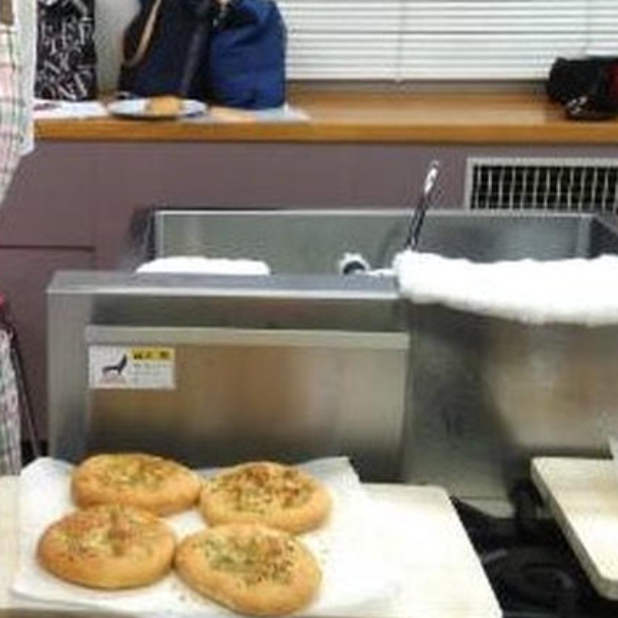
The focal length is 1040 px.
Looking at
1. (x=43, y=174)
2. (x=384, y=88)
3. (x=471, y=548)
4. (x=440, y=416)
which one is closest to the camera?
(x=471, y=548)

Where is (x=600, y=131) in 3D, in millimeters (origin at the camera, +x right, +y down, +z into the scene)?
(667, -407, 2336)

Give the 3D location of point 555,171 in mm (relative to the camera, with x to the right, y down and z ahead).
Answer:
(577, -322, 2390)

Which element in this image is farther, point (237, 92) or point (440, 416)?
point (237, 92)

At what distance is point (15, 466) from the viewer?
123 centimetres

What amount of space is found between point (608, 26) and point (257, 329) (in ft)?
6.70

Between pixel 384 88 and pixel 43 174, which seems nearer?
pixel 43 174

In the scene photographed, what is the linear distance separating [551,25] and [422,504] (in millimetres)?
2066

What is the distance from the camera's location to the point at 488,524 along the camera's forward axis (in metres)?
1.02

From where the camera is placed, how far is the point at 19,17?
1234 millimetres

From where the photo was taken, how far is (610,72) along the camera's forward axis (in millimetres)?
2464

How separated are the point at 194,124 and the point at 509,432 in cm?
145

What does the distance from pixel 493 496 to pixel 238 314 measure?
330 millimetres

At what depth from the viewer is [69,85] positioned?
2.55m

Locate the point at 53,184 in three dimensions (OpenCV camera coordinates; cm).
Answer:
(-58, -28, 235)

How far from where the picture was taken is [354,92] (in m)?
2.79

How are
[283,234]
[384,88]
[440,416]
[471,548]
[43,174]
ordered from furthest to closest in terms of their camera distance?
[384,88] → [43,174] → [283,234] → [440,416] → [471,548]

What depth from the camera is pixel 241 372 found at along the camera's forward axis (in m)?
1.02

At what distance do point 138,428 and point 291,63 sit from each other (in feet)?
6.27

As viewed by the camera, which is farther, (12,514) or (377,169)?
(377,169)

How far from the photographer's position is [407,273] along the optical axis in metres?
1.03

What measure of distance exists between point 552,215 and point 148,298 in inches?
29.3

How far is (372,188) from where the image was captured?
235 centimetres
